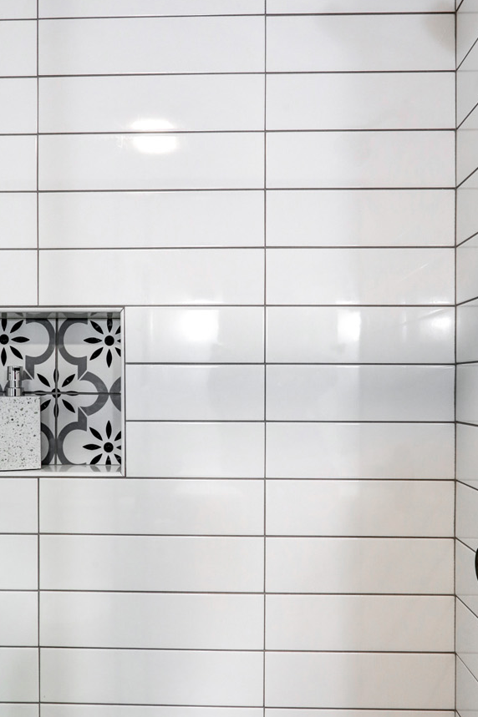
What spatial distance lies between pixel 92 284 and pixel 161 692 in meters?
0.79

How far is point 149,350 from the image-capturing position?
4.60 feet

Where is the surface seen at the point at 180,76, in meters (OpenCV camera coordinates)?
(-0.11, -0.53, 1.42)

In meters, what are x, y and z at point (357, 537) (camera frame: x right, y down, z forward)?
(0.22, 0.34, 1.38)

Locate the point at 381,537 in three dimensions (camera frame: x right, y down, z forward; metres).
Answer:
(0.27, 0.34, 1.38)

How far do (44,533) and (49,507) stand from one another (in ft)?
0.17

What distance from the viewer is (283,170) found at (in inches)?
55.4

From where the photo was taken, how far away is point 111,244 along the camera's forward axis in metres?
1.41

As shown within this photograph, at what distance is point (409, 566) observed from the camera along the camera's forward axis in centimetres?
138

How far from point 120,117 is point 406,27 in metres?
0.56

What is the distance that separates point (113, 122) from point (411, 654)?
1.15 meters

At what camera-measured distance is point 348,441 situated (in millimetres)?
1388

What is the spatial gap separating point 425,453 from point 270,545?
0.34 m

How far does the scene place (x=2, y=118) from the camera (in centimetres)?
143

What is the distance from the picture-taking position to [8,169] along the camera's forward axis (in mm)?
1422

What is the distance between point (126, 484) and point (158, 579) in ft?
0.63

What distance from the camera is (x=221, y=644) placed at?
1.38 metres

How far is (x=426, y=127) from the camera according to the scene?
1406 millimetres
